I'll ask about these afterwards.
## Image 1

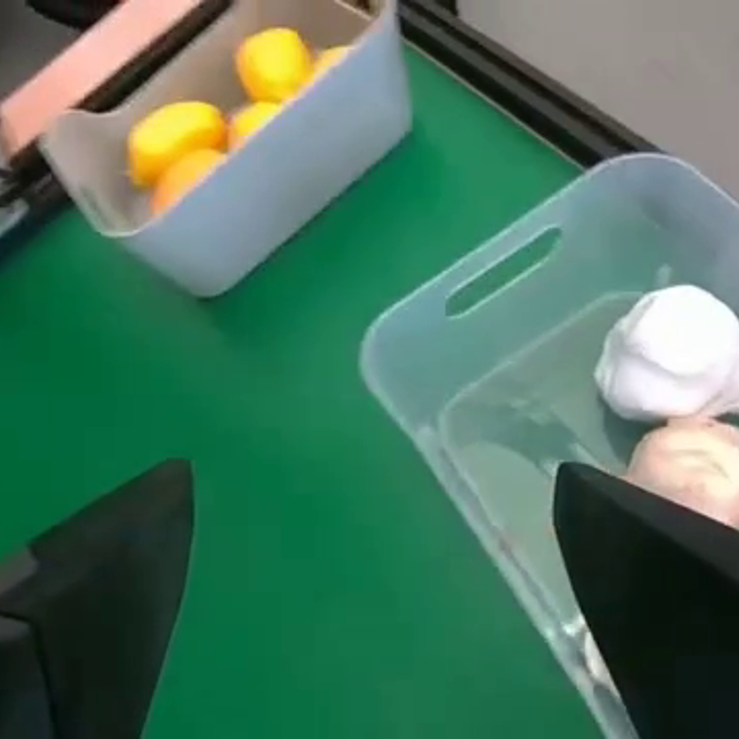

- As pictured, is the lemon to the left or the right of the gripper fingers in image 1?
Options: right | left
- left
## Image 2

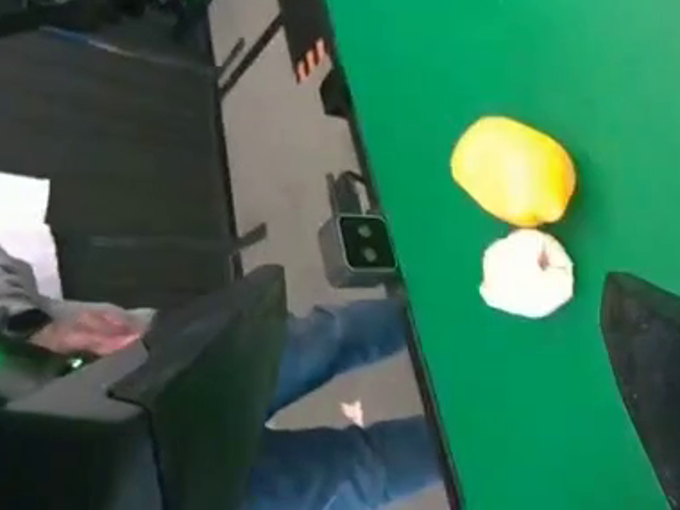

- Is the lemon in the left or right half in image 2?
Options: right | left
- right
